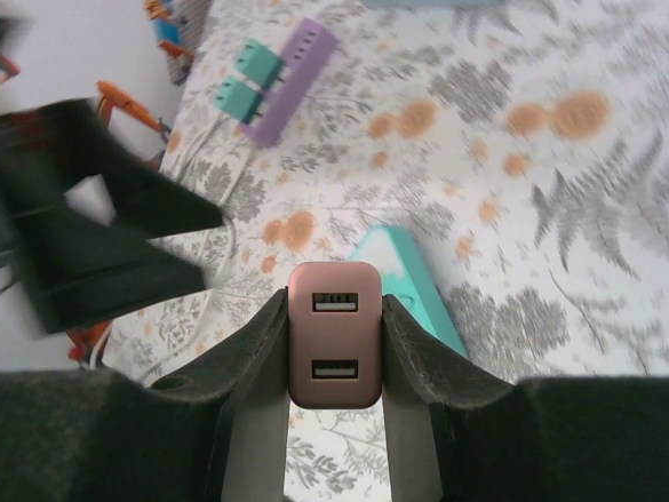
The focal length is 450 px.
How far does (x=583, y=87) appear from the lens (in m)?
0.338

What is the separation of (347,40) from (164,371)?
0.481 m

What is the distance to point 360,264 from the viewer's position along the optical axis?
0.124 m

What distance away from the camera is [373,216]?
1.441 ft

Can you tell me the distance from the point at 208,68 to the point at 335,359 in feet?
2.403

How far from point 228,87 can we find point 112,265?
0.359 metres

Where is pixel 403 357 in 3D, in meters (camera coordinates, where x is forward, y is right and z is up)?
(0.091, 0.014, -0.021)

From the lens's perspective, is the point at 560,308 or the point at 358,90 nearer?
the point at 560,308

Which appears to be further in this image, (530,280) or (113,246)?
(530,280)

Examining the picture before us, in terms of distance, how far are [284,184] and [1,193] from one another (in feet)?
1.159

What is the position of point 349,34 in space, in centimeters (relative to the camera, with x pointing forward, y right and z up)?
(52.8, 1.8, 25.7)

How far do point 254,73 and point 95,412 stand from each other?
0.546 m

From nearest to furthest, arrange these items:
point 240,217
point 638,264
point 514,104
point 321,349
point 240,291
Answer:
1. point 321,349
2. point 638,264
3. point 514,104
4. point 240,291
5. point 240,217

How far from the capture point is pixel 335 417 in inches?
4.63

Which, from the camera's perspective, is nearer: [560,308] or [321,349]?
[321,349]

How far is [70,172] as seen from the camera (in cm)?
27.5

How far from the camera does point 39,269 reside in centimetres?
21.6

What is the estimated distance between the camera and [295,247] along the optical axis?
0.498 metres

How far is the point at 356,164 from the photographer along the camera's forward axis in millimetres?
471

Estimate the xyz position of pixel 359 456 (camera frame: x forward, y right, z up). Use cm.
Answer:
(5.6, 0.3, -2.6)

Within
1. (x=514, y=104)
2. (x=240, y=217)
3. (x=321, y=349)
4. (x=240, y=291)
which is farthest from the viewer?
(x=240, y=217)

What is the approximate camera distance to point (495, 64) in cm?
39.2

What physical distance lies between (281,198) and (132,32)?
480mm
